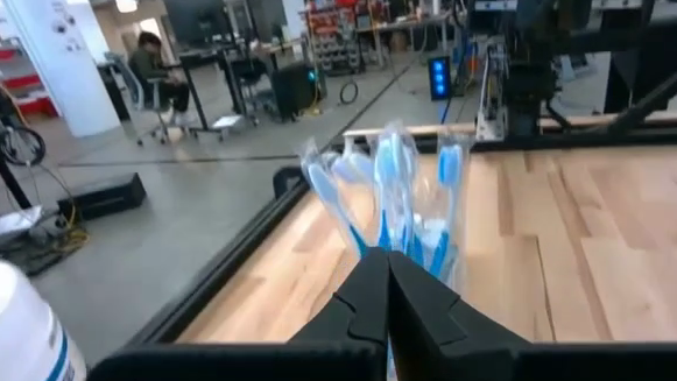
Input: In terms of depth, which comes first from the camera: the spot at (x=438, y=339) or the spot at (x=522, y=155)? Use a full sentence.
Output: In the comparison between the spot at (x=438, y=339) and the spot at (x=522, y=155), the closer to the camera is the spot at (x=438, y=339).
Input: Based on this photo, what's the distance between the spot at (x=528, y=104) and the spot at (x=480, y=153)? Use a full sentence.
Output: The 3D distance between the spot at (x=528, y=104) and the spot at (x=480, y=153) comes to 12.0 centimetres.
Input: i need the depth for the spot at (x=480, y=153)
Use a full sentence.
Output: The depth of the spot at (x=480, y=153) is 71.0 centimetres.
